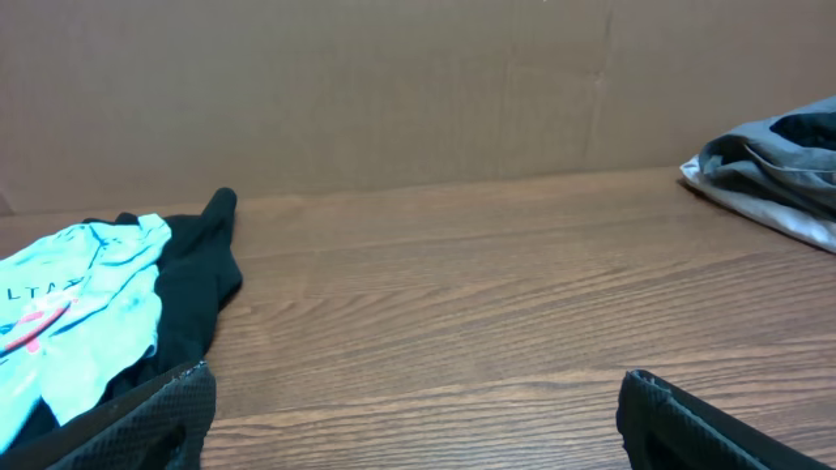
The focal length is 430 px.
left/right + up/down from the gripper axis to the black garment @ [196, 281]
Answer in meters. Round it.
You'd move 0.19 meters left and 0.12 meters down.
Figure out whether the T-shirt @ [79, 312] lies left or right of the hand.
Should be left.
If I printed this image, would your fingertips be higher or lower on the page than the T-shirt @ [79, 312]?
The fingertips are lower in the image.
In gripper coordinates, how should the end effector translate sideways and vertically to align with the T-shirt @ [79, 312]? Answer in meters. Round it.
Shift 0.28 meters left and 0.14 meters down.
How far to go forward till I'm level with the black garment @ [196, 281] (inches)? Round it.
Still 10 inches.
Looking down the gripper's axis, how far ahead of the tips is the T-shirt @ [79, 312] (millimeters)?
Roughly 215 millimeters ahead of the tips.
